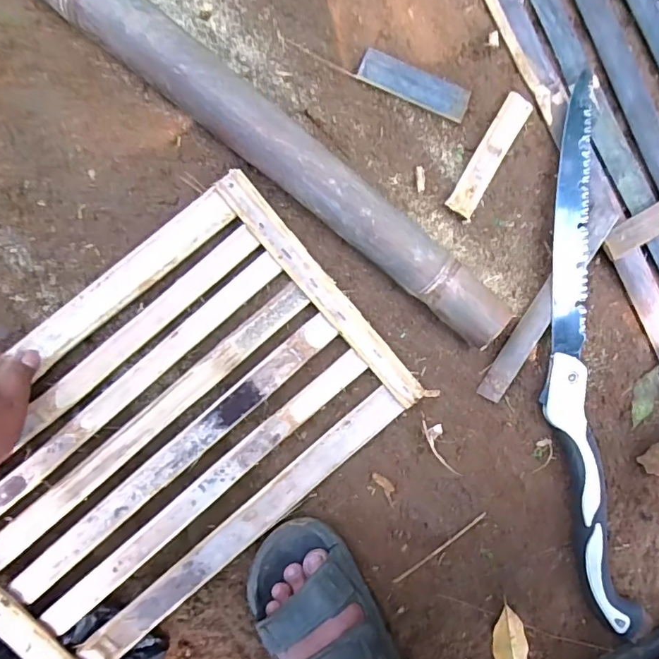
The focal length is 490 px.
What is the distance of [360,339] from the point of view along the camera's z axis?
502 mm

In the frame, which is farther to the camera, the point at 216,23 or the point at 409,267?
the point at 216,23

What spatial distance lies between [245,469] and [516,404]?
300mm

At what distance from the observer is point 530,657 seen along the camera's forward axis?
0.50 m

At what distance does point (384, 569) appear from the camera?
514mm

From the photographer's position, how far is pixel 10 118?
54.0 cm

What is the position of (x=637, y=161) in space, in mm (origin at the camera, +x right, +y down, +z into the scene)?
(332, -177, 501)

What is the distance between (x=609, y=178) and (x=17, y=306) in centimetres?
61.9

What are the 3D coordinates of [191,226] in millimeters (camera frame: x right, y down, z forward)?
(-128, -96, 514)

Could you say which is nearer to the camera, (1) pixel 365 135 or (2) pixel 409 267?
(2) pixel 409 267

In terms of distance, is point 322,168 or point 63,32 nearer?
point 322,168

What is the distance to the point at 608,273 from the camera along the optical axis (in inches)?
19.91

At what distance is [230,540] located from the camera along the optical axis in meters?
0.51

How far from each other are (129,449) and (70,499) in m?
0.07

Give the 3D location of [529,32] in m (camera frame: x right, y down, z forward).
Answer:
(0.204, -0.293, 0.498)

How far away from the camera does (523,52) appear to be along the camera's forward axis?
0.50 metres

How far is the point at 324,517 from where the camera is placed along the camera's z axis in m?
0.52

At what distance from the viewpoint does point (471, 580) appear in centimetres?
51.3

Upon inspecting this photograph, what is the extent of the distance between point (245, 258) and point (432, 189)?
0.20 meters

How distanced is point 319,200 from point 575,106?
0.894 feet

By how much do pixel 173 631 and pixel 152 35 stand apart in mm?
575
